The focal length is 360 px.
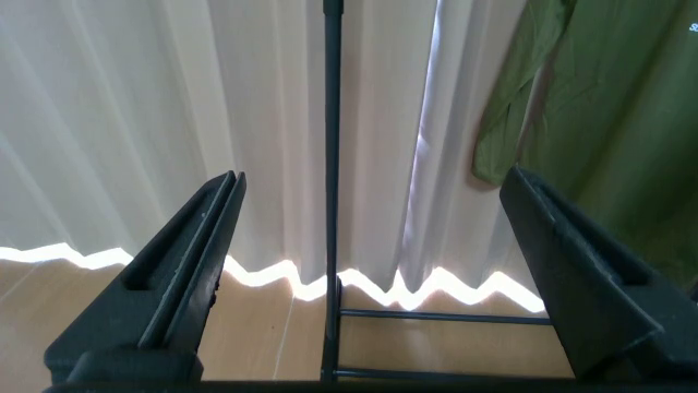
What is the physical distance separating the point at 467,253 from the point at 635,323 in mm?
919

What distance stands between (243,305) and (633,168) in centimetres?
95.4

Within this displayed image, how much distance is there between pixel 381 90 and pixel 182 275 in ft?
2.220

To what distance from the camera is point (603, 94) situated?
55.8cm

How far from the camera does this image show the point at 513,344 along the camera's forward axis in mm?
921

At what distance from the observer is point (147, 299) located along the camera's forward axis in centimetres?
9.8

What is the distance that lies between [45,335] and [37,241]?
0.347m

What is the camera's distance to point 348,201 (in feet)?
3.053

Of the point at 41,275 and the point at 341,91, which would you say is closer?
the point at 341,91

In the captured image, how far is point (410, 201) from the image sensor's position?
33.75 inches

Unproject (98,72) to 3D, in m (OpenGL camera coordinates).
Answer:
(-0.520, 0.261, -0.749)

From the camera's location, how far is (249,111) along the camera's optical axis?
774 millimetres

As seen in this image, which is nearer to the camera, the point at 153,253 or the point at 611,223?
the point at 153,253

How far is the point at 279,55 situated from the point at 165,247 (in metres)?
0.657

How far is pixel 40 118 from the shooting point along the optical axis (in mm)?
853

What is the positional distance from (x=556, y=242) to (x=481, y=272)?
36.43 inches

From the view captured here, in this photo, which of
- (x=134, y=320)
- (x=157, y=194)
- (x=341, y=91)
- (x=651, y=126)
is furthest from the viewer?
(x=157, y=194)

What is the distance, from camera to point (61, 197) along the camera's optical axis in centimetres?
101.7

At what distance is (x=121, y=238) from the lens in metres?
1.099

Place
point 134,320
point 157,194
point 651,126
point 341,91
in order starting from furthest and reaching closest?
point 157,194, point 341,91, point 651,126, point 134,320

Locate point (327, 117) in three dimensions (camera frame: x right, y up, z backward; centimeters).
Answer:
(-2.9, 12.3, -55.5)

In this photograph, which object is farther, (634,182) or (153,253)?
(634,182)

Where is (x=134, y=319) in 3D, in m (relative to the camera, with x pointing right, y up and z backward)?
(-0.055, -0.031, -0.092)
